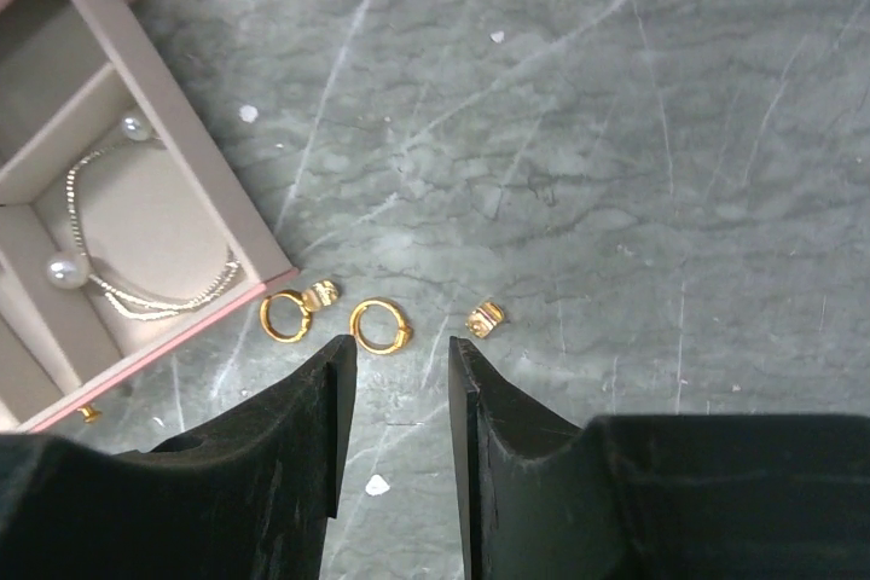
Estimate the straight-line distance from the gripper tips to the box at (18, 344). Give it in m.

0.192 m

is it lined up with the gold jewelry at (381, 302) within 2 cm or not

Nope

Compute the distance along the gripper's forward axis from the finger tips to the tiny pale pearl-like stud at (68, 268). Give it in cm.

5.6 cm

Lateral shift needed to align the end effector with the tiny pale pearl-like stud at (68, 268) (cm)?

Left: 13.4 cm

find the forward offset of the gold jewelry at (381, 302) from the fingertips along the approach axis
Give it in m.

0.045 m

